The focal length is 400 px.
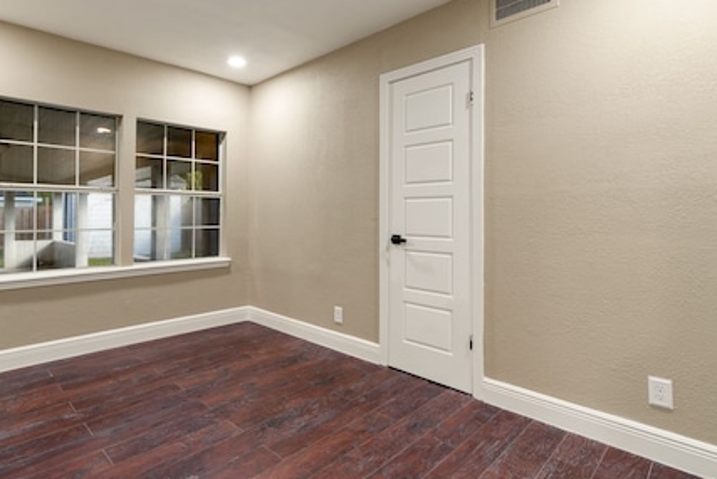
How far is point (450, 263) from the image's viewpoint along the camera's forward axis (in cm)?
291

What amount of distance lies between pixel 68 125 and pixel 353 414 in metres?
3.28

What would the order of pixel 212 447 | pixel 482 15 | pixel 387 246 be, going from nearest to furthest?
pixel 212 447
pixel 482 15
pixel 387 246

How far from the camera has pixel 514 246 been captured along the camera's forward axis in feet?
8.69

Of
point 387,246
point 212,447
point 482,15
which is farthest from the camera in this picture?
point 387,246

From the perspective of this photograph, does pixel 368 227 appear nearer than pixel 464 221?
No

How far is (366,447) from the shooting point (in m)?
2.15

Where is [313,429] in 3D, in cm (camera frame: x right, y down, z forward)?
(-27, 104, 228)

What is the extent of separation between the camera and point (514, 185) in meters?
2.63

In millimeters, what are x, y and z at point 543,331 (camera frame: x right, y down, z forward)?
(1047, 529, 2576)

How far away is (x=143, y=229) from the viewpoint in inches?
144

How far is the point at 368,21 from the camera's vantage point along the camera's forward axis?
306 centimetres

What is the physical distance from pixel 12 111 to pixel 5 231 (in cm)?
97

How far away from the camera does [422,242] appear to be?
3034 millimetres

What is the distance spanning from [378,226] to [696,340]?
6.27 feet

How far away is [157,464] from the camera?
6.16ft

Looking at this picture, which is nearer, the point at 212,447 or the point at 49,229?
the point at 212,447

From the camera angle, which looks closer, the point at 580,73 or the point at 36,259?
the point at 580,73

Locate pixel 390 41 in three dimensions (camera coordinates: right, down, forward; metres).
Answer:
(0.23, -1.57, 3.17)

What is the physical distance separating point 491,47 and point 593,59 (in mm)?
591

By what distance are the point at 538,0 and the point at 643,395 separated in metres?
2.23

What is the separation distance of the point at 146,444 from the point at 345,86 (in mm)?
2996

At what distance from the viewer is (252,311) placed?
14.4 feet
